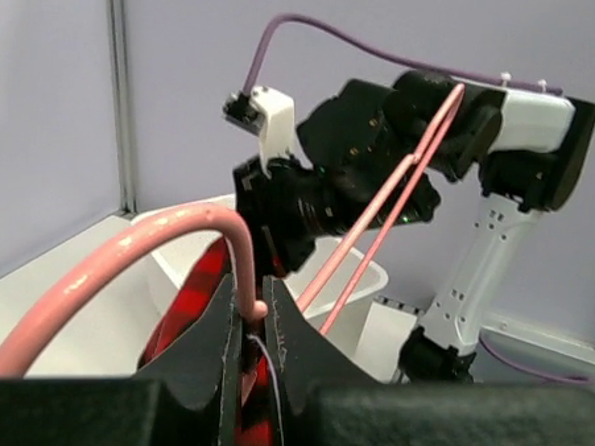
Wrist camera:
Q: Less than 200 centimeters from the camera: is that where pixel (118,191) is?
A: yes
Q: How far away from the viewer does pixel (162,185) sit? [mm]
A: Estimated at 1180 millimeters.
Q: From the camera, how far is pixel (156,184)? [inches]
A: It's 46.7 inches away.
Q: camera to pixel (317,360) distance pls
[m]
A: 0.086 meters or so.
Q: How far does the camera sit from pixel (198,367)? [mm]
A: Maybe 82 millimeters.
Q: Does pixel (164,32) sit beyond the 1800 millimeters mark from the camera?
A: no
